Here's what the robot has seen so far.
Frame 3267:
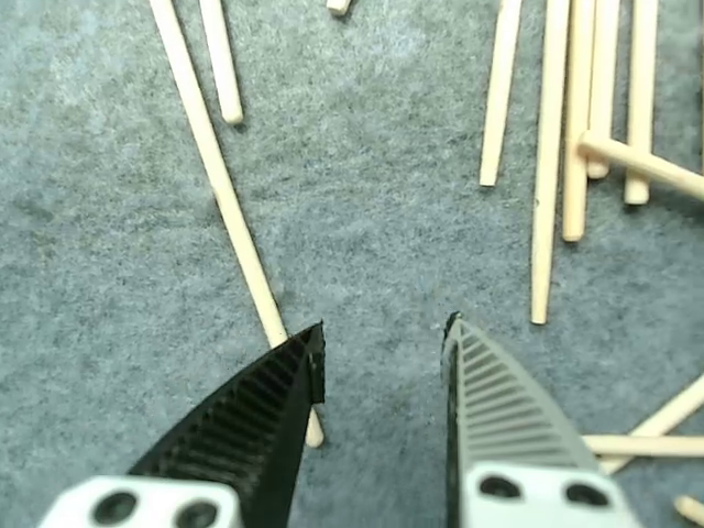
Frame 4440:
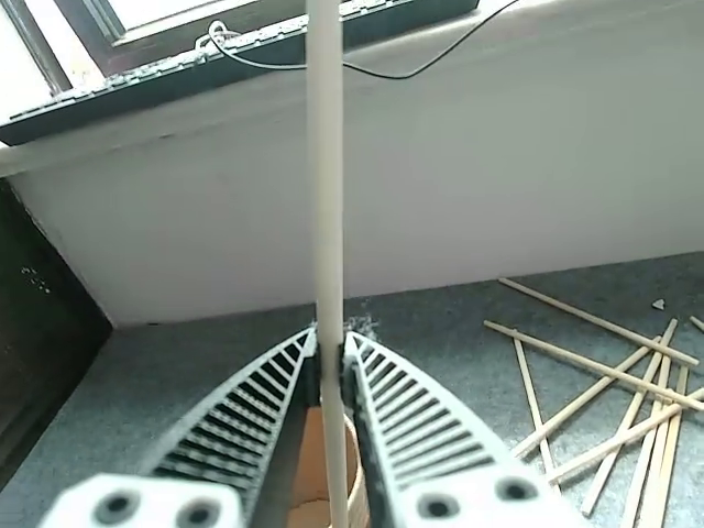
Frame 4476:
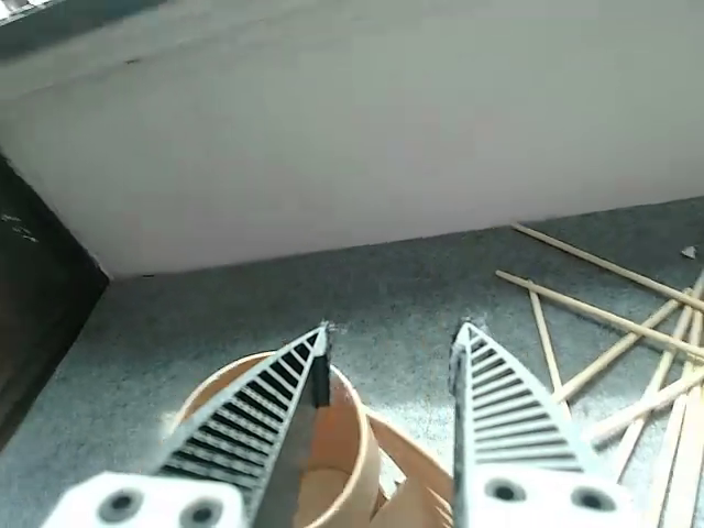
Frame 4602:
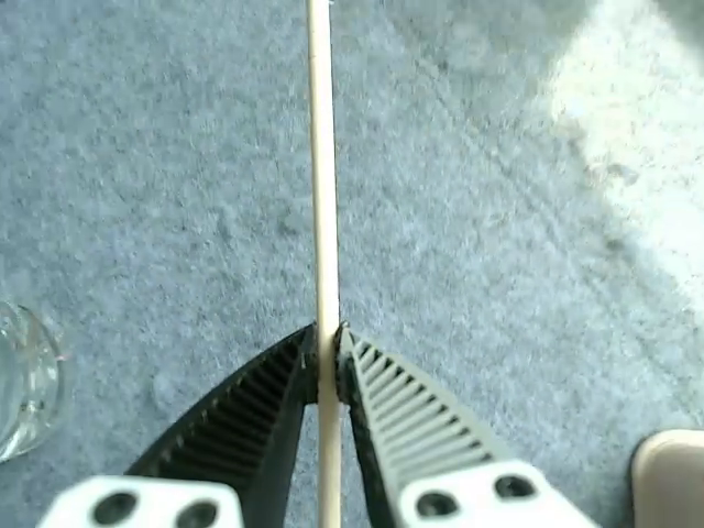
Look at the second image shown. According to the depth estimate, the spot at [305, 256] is 54.2 cm from the camera.
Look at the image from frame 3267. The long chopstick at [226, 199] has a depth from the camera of 14.4 cm.
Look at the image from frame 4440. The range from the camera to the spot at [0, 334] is 52.1 cm.
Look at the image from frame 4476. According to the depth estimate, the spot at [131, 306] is 59.0 cm from the camera.
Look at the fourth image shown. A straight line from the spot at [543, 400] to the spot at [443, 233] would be 8.0 cm long.
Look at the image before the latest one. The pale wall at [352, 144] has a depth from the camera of 45.6 cm.
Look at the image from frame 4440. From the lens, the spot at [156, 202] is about 52.1 cm away.
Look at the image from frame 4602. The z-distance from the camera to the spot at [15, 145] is 23.2 cm.
